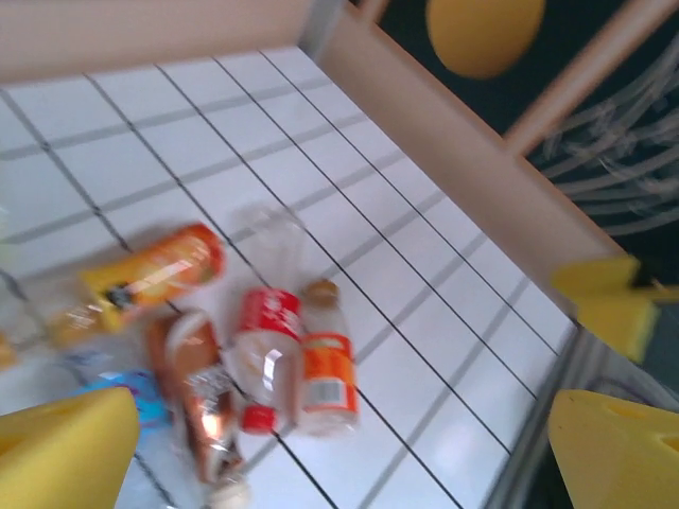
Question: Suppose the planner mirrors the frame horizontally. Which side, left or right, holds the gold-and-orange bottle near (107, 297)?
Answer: right

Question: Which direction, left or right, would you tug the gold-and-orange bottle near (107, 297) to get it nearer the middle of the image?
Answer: right

